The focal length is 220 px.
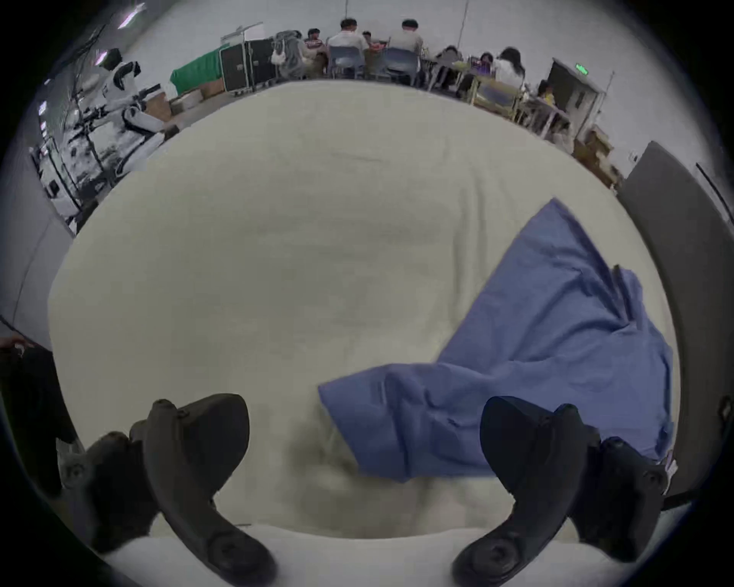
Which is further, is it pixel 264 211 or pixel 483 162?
pixel 483 162

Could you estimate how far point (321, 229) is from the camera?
0.182 m

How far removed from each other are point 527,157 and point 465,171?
345 mm

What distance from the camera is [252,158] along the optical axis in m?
0.240

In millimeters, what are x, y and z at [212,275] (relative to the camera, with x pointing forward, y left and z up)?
(152, 130, 16)

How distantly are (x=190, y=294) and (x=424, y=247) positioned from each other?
20.7 centimetres

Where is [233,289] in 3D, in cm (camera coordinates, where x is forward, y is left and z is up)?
(15.0, 10.5, 0.4)

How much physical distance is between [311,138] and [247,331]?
29.9 centimetres

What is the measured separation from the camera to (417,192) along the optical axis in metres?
0.222

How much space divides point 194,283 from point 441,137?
0.446m

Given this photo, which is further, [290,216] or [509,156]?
[509,156]

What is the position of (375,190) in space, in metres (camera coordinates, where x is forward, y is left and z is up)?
(0.215, -0.009, 0.111)

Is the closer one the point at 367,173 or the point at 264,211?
the point at 264,211

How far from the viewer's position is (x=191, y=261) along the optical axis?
0.157 meters

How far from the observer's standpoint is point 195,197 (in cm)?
19.8

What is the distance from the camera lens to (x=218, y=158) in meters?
0.245

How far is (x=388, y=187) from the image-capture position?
0.722ft

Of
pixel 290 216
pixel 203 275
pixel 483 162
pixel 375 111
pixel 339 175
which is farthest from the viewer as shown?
pixel 375 111

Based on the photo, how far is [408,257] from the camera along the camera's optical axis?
179 millimetres

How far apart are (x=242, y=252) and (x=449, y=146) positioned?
1.206ft

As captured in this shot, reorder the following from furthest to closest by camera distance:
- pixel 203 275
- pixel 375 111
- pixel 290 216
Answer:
pixel 375 111
pixel 290 216
pixel 203 275

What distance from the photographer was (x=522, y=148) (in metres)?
0.425

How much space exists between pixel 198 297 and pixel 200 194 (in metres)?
0.158
